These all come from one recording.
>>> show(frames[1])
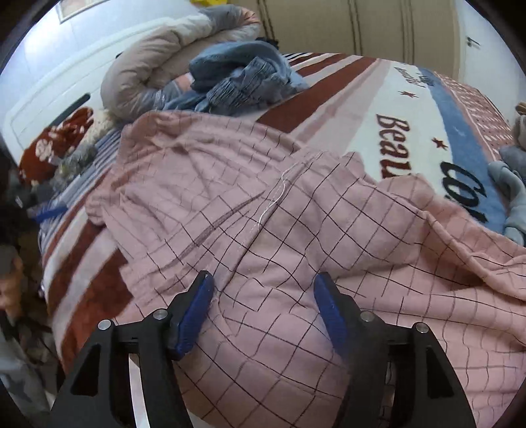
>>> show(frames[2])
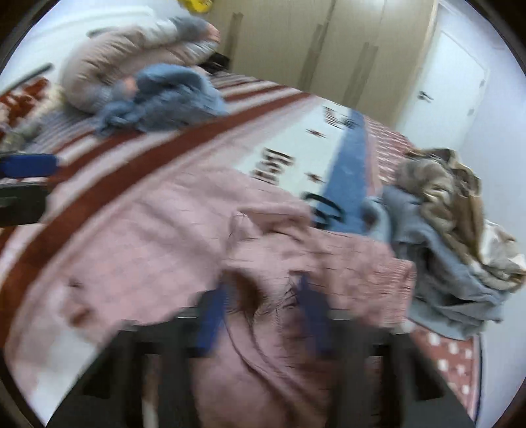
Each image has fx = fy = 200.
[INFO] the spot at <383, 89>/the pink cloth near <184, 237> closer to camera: the pink cloth near <184, 237>
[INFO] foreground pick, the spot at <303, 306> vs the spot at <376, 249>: the spot at <303, 306>
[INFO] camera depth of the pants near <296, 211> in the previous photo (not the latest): 12 cm
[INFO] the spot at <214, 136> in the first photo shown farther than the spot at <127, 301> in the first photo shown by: 6 cm
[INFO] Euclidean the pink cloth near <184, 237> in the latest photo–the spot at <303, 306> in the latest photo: 14 cm
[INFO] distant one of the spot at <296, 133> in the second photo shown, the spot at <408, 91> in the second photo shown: the spot at <408, 91> in the second photo shown
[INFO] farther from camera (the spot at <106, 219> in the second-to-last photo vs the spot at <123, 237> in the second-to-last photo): the spot at <106, 219> in the second-to-last photo
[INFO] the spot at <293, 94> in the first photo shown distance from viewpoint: 33 cm
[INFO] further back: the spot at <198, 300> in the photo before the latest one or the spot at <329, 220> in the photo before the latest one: the spot at <329, 220> in the photo before the latest one
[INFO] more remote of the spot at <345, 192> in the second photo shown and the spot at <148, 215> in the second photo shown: the spot at <345, 192> in the second photo shown
